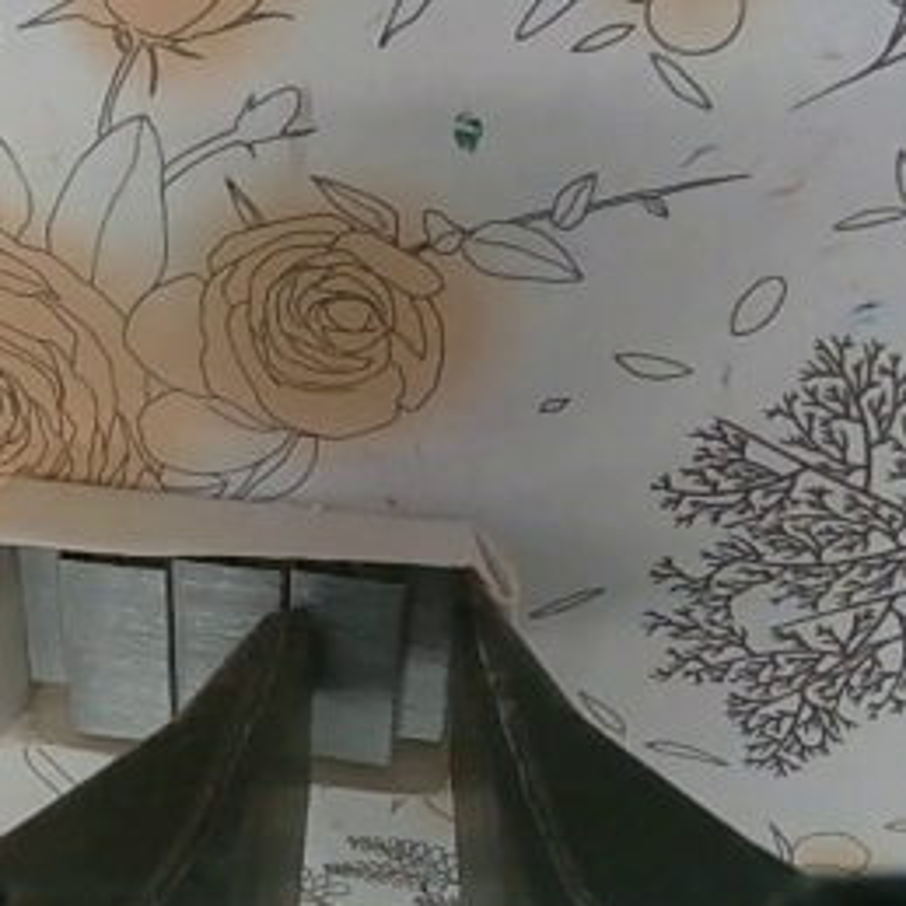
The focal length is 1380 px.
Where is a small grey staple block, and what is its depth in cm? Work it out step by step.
Position in the image: (117, 603)
Endpoints: (63, 649), (171, 646)
Apparent size = sqrt((171 - 63)**2 + (649 - 646)**2) = 108 px
True size ~ 1.4 cm
Depth = focal length * true size / apparent size = 1380 * 1.4 / 108 = 17.9 cm
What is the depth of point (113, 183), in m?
0.14
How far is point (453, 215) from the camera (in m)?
0.14
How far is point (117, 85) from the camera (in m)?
0.13
